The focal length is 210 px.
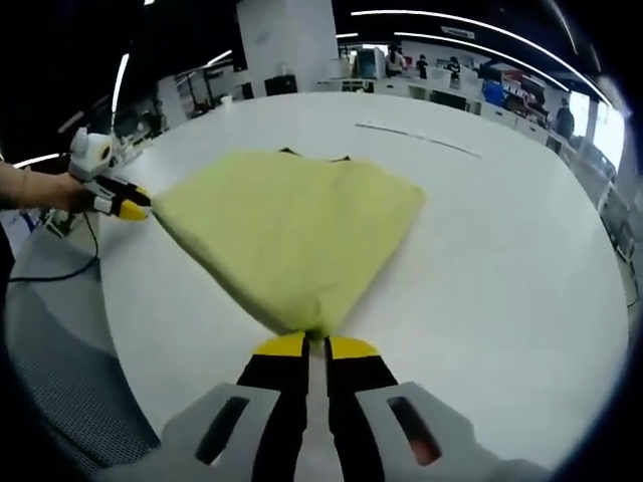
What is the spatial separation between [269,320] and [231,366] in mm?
43

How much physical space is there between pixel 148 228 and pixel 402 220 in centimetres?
34.2

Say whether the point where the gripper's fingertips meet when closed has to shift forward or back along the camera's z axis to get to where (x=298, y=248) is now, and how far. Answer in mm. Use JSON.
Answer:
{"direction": "forward", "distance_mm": 51}

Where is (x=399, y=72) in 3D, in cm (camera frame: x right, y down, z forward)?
(162.5, -335.3, 299.7)

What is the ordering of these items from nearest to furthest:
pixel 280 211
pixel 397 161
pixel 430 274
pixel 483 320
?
1. pixel 483 320
2. pixel 430 274
3. pixel 280 211
4. pixel 397 161

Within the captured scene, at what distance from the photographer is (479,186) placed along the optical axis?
226 mm

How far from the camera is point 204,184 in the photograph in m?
0.299

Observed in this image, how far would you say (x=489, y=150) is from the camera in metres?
0.319

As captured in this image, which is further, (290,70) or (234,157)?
(290,70)

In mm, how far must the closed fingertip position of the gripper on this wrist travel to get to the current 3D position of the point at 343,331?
7

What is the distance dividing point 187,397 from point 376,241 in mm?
189

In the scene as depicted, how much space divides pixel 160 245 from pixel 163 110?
6790 mm

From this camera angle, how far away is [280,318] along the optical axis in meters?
0.137

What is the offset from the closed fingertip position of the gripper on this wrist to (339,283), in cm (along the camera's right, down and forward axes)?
(0.4, -2.6, 1.8)

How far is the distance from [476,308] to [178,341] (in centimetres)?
23.1

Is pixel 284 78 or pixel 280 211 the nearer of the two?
pixel 280 211

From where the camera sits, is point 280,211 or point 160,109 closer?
point 280,211

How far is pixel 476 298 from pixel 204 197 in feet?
1.104

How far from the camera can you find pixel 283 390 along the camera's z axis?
0.204 feet

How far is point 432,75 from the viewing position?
140.6 centimetres

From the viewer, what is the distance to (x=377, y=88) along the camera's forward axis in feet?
5.859

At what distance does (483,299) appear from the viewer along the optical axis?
0.404 ft

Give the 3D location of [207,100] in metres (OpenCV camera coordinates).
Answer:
(-3.278, -4.207, 4.707)

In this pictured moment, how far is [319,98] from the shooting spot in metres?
0.775

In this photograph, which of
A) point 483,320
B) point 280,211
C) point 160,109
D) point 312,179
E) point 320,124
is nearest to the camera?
point 483,320

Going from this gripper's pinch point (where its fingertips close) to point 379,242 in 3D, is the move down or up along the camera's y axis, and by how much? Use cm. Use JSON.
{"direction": "up", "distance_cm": 5.5}

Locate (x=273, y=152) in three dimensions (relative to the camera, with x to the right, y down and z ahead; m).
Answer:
(-0.075, -0.155, 0.341)
